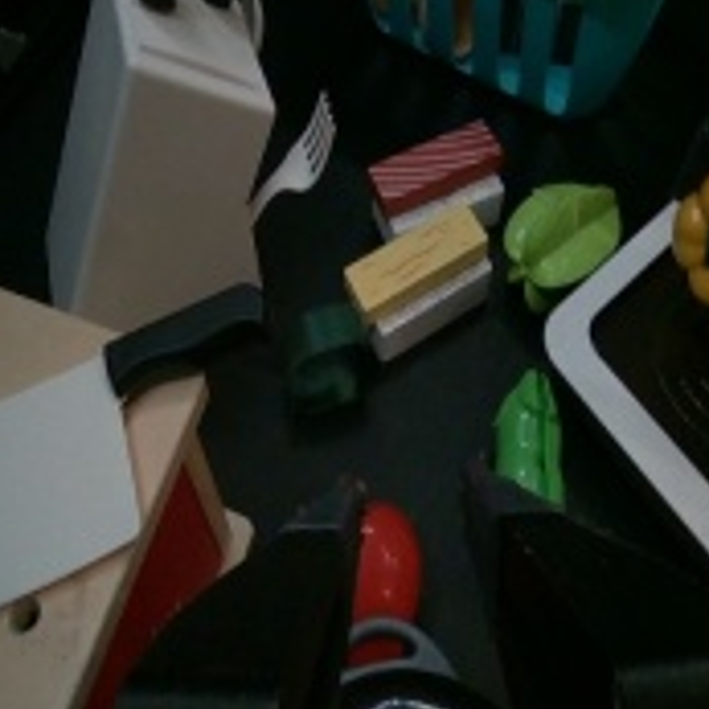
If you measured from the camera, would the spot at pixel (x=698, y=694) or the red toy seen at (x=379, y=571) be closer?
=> Looks like the spot at pixel (x=698, y=694).
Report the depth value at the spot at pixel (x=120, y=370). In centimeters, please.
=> I'd estimate 21.9 centimeters.
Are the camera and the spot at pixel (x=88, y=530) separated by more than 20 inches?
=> no
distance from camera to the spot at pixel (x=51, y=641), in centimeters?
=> Around 19.0 centimeters.
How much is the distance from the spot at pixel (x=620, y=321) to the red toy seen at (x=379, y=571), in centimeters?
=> Looks like 16.5 centimeters.
